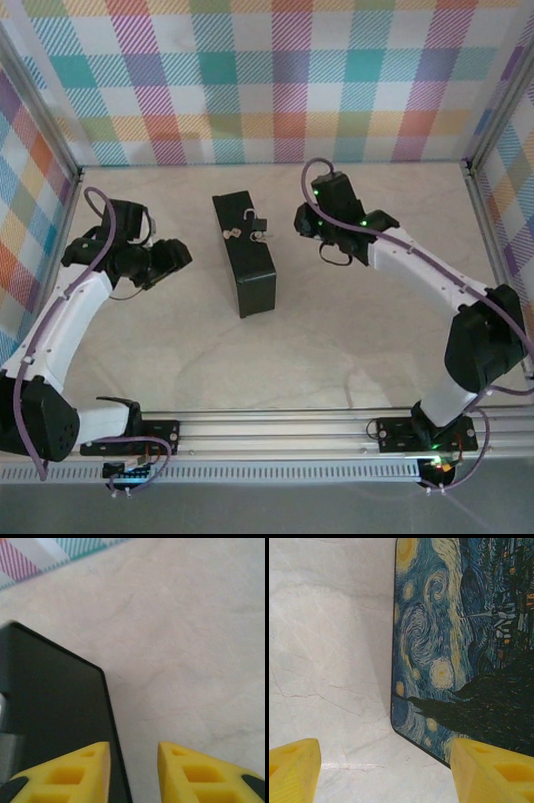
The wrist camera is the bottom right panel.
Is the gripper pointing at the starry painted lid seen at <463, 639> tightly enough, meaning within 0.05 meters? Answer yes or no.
No.
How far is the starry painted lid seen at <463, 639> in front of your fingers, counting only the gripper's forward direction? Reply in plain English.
Something like 0.109 meters.
